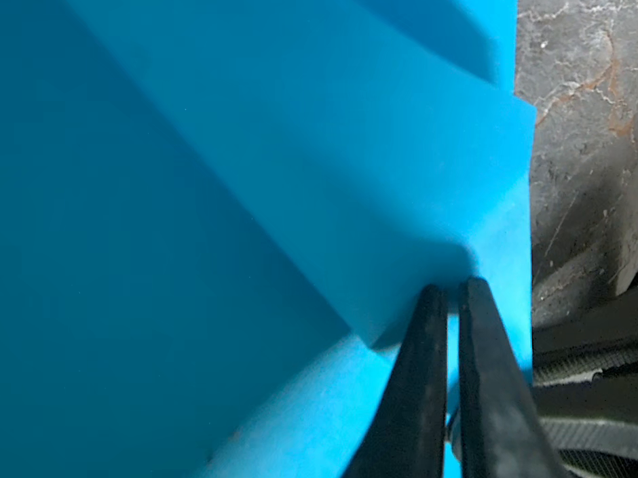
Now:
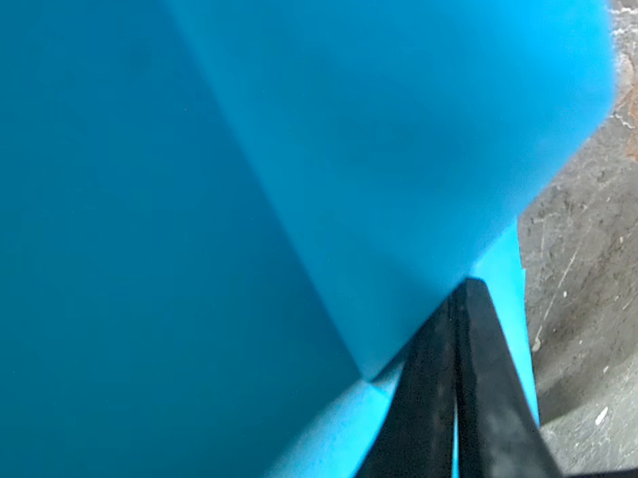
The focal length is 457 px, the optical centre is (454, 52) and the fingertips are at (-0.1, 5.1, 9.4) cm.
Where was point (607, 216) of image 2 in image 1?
[590, 189]
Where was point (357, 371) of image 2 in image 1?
[349, 323]
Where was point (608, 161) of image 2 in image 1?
[590, 134]
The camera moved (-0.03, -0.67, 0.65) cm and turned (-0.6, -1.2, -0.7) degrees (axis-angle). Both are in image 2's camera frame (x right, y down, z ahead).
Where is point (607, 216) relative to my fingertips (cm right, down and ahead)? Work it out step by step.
Same point in image 1: (590, 189)
Lens distortion: small
Corrected for the turn = (590, 189) rotated by (0.6, 1.2, 0.7) degrees = (598, 186)
Disparity in y = 186 − 216 = -30 px
Pixels from centre = 186 − 52 = 134 px
Depth = (focal length × move down − pixels from centre × move ahead) ÷ disparity = (457 × (-0.67) − 134 × 0.65) ÷ (-30) = (-306.19 − 87.1) ÷ (-30) = -393.29 ÷ (-30) = 13.1 cm
Right of the camera ≈ 4.4 cm
Down from the camera ≈ 4.4 cm
Offset = (right, down, depth) − fingertips = (4.4, 4.4, 13.1) − (-0.1, 5.1, 9.4) = (4.5, -0.7, 3.7) cm
If I closed now, would that point be between the fingertips? no
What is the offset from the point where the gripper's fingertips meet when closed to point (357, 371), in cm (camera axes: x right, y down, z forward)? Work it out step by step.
Same point in image 1: (349, 323)
Lens distortion: small
Corrected for the turn = (349, 323) rotated by (0.6, 1.2, 0.7) degrees = (356, 314)
Disparity in y = 314 − 371 = -57 px
Pixels from centre = 314 − 52 = 262 px
Depth = (focal length × move down − pixels from centre × move ahead) ÷ disparity = (457 × (-0.67) − 262 × 0.65) ÷ (-57) = (-306.19 − 170.3) ÷ (-57) = -476.49 ÷ (-57) = 8.4 cm
Right of the camera ≈ -1.8 cm
Down from the camera ≈ 5.5 cm
Offset = (right, down, depth) − fingertips = (-1.8, 5.5, 8.4) − (-0.1, 5.1, 9.4) = (-1.7, 0.4, -1.0) cm
If I closed now, would that point be between the fingertips? yes
